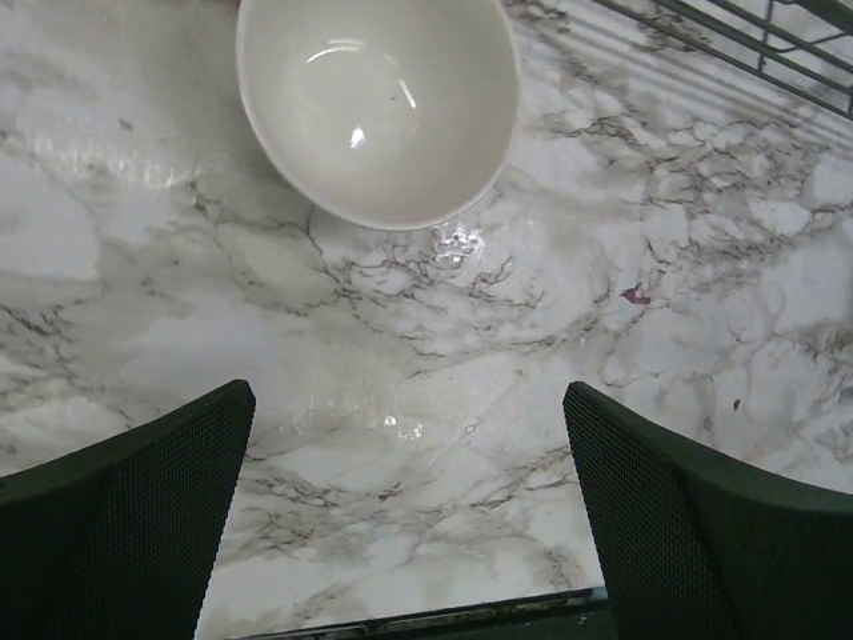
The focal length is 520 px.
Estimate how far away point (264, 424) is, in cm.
25.5
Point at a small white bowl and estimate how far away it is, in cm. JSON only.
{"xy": [380, 103], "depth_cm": 25.6}
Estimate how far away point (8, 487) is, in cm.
7.8
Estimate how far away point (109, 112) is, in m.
0.21
